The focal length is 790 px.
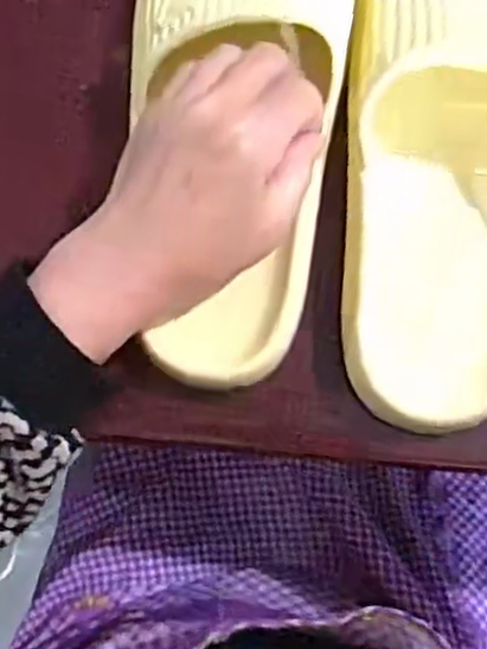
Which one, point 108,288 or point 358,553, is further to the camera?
point 358,553

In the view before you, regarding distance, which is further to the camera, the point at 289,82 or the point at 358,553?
the point at 358,553

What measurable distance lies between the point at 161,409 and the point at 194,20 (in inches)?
12.86

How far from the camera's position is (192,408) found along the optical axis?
610mm

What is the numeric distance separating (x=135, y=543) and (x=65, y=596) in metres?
0.06

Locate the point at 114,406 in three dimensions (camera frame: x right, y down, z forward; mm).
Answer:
(-101, 64, 609)

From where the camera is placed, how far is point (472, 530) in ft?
1.99

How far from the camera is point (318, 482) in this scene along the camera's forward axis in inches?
23.20

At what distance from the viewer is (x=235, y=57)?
0.35m

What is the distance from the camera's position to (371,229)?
0.37m

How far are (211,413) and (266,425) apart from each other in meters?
0.04

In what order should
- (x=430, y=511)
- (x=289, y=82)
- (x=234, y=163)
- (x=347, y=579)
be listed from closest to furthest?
(x=234, y=163) → (x=289, y=82) → (x=347, y=579) → (x=430, y=511)

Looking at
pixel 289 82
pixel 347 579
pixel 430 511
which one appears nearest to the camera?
pixel 289 82

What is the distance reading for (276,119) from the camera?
0.34m

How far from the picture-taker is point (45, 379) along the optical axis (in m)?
0.60

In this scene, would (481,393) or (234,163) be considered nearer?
(234,163)

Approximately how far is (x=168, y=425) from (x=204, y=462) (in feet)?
0.13

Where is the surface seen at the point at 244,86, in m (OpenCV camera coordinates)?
(0.000, -0.101, 0.342)

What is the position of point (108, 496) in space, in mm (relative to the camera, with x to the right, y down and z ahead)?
(-104, 133, 600)

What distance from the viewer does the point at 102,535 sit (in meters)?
0.59

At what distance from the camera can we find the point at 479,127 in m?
0.40

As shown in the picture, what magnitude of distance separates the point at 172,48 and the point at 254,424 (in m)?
0.32

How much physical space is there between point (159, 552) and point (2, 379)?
0.581 ft
